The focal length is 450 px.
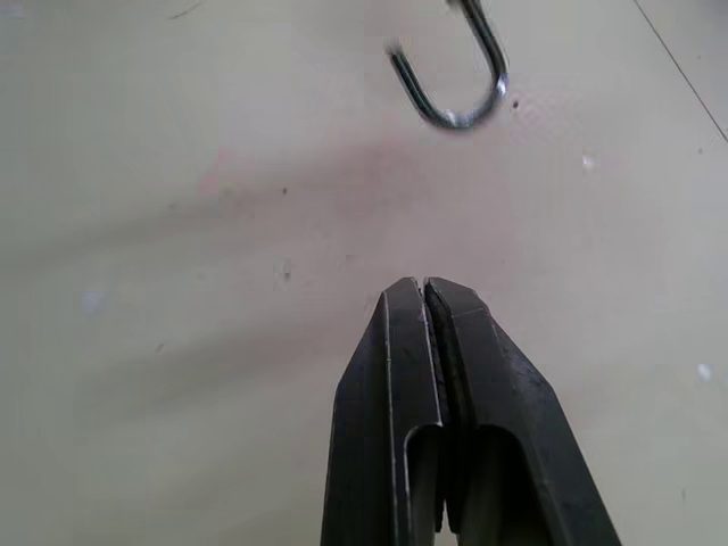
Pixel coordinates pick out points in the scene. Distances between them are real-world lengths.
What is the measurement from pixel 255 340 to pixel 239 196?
0.047 meters

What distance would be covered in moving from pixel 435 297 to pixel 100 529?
88 millimetres

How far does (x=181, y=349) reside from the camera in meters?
0.120

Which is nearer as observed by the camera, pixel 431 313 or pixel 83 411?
pixel 431 313

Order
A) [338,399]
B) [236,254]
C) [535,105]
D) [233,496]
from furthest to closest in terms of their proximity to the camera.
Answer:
[535,105]
[236,254]
[233,496]
[338,399]

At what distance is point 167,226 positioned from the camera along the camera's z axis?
132mm

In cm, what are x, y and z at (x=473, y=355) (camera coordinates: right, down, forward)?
(1.7, 1.2, 6.7)

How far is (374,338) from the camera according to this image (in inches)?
2.87

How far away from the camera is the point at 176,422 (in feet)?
0.366

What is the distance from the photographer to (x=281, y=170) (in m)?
0.151

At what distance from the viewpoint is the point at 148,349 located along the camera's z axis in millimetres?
118

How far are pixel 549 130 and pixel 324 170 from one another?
0.107 meters

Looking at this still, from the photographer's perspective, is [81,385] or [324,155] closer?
[81,385]

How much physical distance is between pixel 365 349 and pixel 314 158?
0.100m

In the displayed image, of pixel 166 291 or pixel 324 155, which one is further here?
pixel 324 155

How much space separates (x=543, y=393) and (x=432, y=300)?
25 mm

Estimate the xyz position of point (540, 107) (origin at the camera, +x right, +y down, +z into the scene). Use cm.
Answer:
(8.1, -7.3, 19.8)

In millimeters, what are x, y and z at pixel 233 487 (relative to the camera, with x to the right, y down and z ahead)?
(-29, 50, 104)

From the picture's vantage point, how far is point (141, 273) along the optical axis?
0.125 metres

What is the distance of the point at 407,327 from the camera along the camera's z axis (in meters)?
0.074

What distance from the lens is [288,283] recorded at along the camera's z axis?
136 millimetres

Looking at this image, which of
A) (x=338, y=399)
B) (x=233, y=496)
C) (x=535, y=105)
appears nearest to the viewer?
(x=338, y=399)
